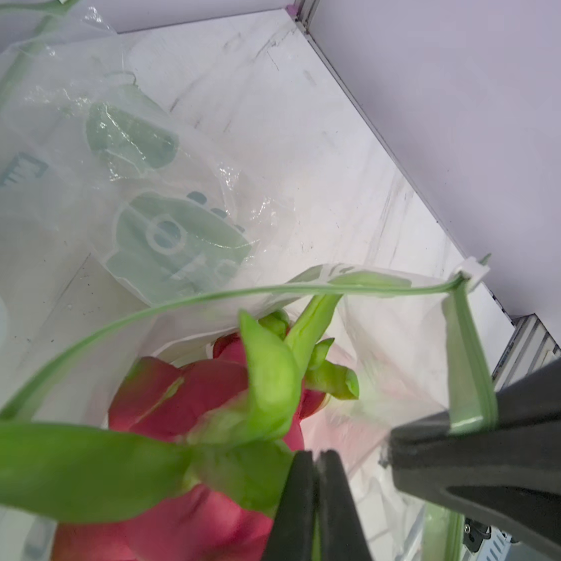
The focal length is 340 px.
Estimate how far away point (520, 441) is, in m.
0.090
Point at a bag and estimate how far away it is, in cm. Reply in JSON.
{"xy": [34, 136], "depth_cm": 36.8}
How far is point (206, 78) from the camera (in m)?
0.496
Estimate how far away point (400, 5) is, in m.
0.556
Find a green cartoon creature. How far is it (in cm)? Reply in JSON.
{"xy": [182, 253], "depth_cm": 40.1}
